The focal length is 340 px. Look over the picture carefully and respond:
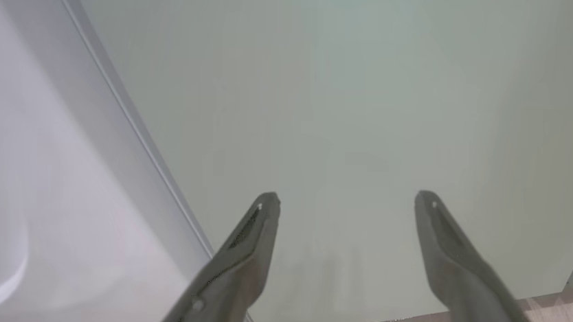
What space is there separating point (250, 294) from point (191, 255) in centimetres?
29.0

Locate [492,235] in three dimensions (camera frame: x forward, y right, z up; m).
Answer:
(0.334, 0.225, -0.083)

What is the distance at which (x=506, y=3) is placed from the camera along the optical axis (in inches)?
8.06

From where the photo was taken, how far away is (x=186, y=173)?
0.30 metres

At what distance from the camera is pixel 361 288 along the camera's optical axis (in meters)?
0.39

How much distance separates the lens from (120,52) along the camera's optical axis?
0.786ft

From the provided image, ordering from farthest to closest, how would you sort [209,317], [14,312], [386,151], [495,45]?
[14,312]
[386,151]
[495,45]
[209,317]

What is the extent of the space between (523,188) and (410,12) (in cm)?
21.1

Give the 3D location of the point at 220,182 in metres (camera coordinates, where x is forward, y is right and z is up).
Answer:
(0.300, -0.055, -0.019)

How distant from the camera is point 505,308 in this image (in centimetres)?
6.0

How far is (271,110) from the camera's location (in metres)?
0.26

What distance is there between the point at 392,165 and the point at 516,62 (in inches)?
4.86

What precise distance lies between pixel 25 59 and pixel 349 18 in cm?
20.2

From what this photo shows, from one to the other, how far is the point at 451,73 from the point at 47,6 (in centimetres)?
26.4

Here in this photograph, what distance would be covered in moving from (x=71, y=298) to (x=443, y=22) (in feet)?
1.44

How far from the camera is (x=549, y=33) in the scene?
0.21 metres

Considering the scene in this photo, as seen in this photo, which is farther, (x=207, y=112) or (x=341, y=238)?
(x=341, y=238)

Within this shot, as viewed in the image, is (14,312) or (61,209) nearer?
(61,209)

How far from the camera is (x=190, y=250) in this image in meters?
0.35

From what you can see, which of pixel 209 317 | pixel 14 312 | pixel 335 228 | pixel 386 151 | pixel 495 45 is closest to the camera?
pixel 209 317

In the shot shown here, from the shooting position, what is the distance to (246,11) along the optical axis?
22.0 cm

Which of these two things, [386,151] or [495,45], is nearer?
[495,45]

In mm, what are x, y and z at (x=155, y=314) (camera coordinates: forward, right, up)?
(399, -146, -174)
